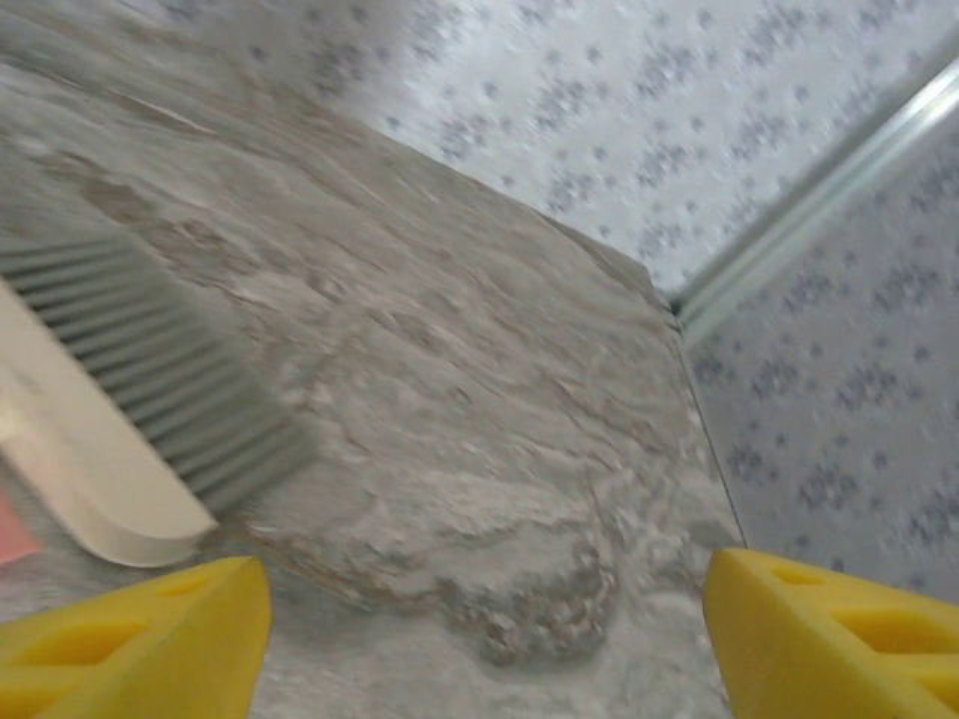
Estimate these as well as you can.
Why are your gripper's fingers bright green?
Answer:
They're yellow, not green.
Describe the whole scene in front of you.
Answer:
A grey-brown, marble-patterned surface fills most of the view, with a pale-handled brush with grey bristles at the left and a bit of something pinkish-red below it. Behind the surface are pale walls or panels with a dark floral pattern and a shiny metallic strip where they meet. Two yellow gripper fingers show at the bottom corners.
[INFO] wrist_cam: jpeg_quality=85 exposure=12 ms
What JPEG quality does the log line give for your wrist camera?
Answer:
The log line gives a JPEG quality of 85.
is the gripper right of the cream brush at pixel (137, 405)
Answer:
Yep.
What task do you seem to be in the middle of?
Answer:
I seem to be handling or approaching a brush on a countertop, perhaps to pick it up or sweep with it.
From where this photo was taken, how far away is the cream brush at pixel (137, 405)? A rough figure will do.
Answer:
0.25 meters.
